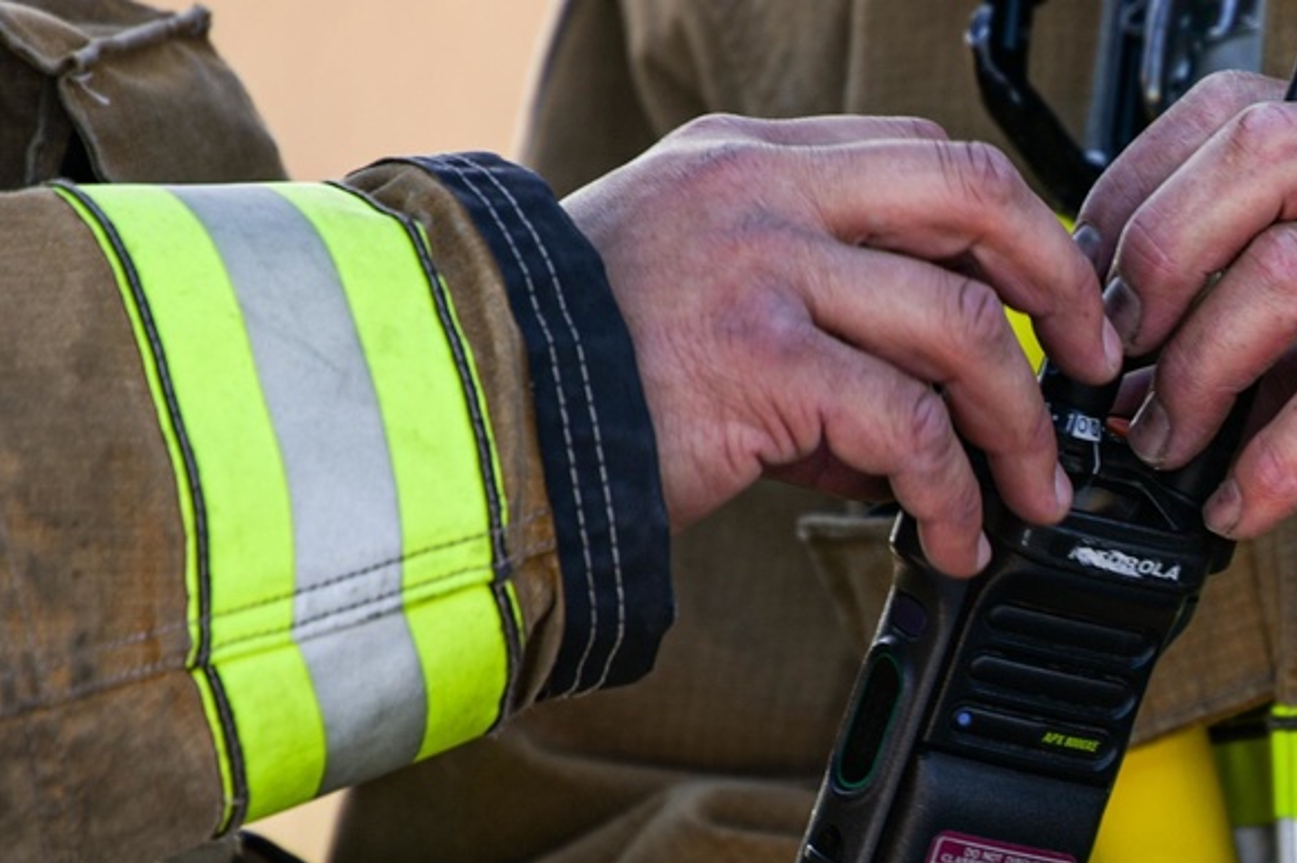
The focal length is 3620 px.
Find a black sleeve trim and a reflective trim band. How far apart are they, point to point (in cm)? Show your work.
Black sleeve trim: pixel (578, 423), depth ≈ 93.8 cm
Reflective trim band: pixel (316, 481), depth ≈ 90.8 cm
Gap across the image ≈ 6.4 cm
Depth gap = 93.8 − 90.8 = 3.0 cm
Straight-line distance = √(gap across the image² + depth gap²) = √(6.4² + 3.0²) = 7.1 cm
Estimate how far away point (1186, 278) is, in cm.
99.5
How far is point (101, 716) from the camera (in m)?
0.88
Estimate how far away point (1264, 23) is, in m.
1.20
